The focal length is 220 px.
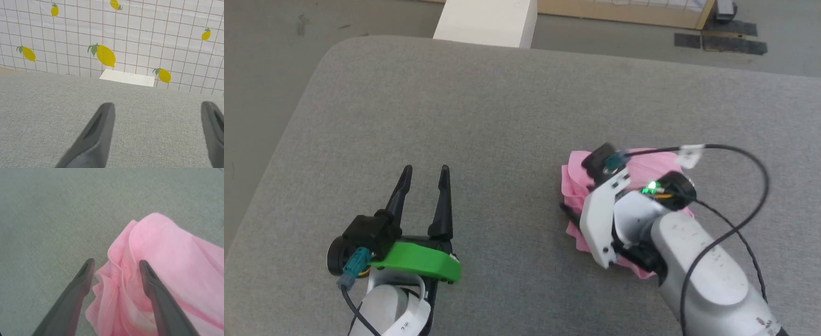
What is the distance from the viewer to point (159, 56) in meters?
0.888

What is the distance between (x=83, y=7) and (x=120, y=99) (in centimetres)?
60.4

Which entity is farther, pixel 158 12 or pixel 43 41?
pixel 43 41

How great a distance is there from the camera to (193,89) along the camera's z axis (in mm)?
909

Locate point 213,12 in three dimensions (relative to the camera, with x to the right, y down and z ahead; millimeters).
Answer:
(367, -263, 760)

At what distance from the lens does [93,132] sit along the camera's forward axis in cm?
9.1

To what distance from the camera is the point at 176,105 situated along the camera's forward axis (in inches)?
14.17

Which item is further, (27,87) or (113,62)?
(113,62)

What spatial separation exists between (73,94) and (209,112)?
314 millimetres

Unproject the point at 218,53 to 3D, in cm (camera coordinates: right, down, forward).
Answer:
(42.1, -12.4, 82.0)

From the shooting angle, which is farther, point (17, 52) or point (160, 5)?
point (17, 52)

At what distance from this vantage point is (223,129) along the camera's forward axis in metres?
0.083

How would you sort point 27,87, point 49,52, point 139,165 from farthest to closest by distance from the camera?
1. point 49,52
2. point 27,87
3. point 139,165

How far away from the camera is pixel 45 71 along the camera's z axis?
1.047 meters

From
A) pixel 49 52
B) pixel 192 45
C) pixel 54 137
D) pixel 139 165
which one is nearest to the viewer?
pixel 139 165

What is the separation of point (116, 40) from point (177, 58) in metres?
0.257

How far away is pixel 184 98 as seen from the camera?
0.391 m

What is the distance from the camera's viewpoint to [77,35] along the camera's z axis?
0.933 meters

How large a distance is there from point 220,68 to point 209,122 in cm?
86.1

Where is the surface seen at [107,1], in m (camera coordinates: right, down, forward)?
(-0.014, -0.307, 0.838)

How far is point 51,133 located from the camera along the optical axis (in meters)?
0.296

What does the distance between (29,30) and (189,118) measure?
841 millimetres

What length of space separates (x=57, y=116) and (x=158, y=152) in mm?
153
